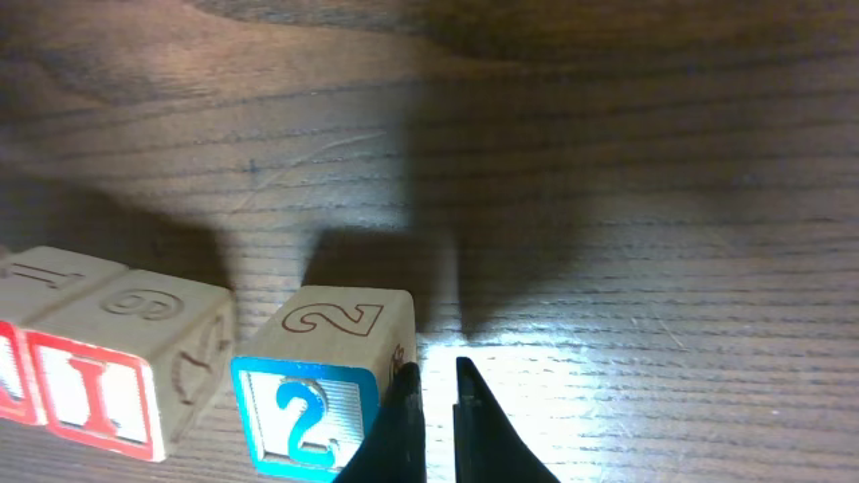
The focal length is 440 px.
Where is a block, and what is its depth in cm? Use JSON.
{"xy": [132, 348], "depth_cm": 8.9}
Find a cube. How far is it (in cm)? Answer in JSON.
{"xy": [48, 275], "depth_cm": 10.7}
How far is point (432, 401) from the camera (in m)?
0.114
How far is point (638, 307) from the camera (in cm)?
9.5
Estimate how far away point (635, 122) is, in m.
0.083
